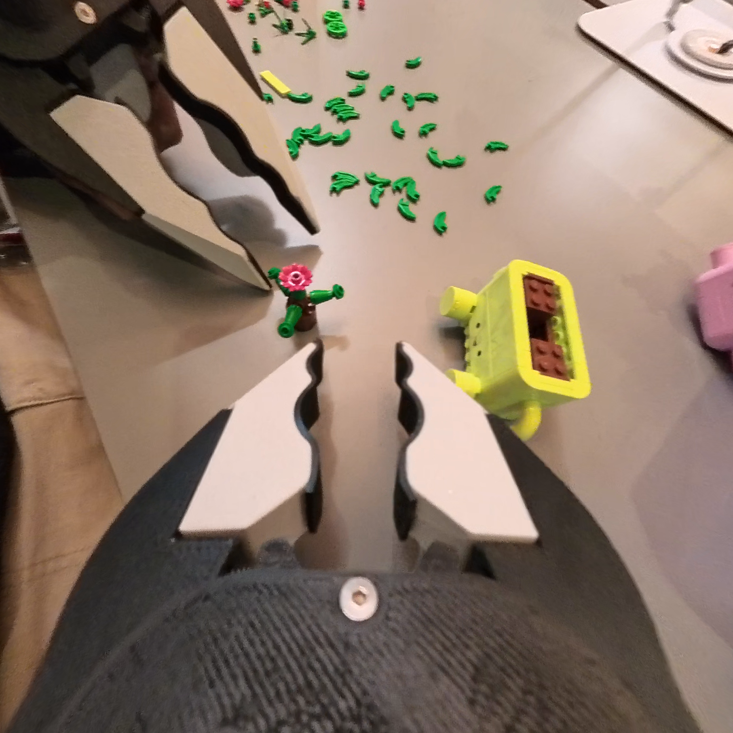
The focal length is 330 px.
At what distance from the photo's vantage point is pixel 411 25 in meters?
0.32

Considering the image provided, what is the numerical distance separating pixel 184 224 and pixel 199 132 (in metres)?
0.14

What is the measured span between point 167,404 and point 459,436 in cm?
14.1

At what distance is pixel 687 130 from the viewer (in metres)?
0.29

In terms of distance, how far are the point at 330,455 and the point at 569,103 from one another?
0.36 m

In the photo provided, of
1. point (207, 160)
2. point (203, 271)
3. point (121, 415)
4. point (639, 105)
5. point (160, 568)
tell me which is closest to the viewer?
point (160, 568)

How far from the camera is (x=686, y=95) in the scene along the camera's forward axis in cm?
30.5

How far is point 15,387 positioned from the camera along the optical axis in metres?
0.17

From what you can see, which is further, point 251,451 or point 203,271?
point 203,271

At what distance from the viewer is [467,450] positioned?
0.08m

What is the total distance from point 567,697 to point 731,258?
0.26 meters

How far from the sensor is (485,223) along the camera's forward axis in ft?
0.74

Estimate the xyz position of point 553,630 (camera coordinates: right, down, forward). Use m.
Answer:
(0.027, 0.038, 0.046)

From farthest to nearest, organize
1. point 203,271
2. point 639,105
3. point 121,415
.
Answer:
point 639,105
point 203,271
point 121,415

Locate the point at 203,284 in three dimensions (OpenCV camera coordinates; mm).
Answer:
(-93, -47, 186)

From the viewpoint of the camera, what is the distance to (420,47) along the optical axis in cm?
30.9

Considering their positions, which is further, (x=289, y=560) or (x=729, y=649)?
(x=729, y=649)

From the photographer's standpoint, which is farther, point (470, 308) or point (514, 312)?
point (470, 308)

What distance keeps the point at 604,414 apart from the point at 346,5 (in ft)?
1.41

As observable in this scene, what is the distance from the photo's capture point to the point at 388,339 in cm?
18.3

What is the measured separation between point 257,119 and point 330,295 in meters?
0.09

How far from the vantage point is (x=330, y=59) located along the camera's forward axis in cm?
28.8

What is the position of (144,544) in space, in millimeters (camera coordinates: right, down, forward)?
(-41, 33, 59)
